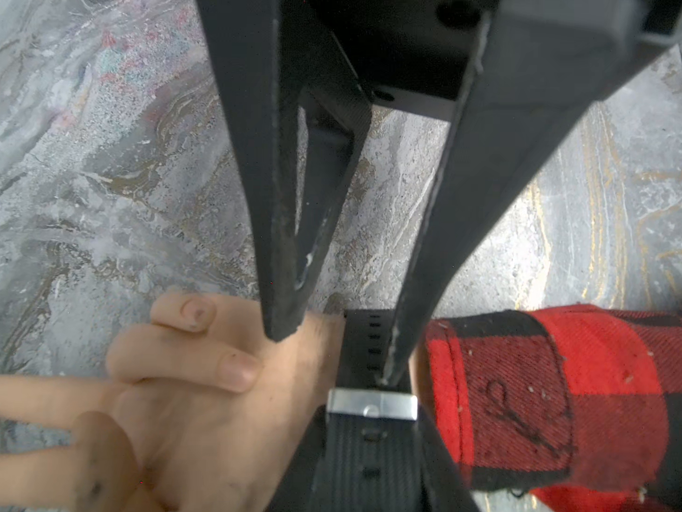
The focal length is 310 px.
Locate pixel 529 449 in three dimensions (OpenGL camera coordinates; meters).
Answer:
(0.056, -0.054, -0.089)

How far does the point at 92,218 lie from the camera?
19.6 centimetres

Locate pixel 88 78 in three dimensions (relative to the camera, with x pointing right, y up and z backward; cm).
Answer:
(-16.4, 10.9, -22.1)

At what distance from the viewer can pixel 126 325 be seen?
17.9 centimetres

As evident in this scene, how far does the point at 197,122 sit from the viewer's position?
202 millimetres

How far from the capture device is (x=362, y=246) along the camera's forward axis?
16.9cm

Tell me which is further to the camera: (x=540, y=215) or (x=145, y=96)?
(x=145, y=96)

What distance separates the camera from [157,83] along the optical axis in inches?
8.37

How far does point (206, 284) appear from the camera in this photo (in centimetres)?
17.7

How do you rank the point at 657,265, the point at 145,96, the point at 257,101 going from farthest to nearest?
the point at 145,96 → the point at 657,265 → the point at 257,101

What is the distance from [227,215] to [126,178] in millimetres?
68

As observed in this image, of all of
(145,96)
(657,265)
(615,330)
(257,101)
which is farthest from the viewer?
(145,96)

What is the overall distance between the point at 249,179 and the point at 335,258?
10.2cm

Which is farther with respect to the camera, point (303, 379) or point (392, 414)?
point (303, 379)

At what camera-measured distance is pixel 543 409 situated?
0.291 ft

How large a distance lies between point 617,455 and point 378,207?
0.134 meters

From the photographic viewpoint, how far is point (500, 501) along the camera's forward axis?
5.30 inches

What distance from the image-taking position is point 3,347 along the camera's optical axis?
185 mm

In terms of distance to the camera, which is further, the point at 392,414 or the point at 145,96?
the point at 145,96

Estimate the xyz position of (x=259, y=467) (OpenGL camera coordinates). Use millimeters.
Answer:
(-24, -60, -99)

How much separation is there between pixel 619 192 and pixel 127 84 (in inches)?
11.97

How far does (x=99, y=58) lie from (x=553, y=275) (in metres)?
0.309

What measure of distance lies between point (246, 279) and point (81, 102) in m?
0.161
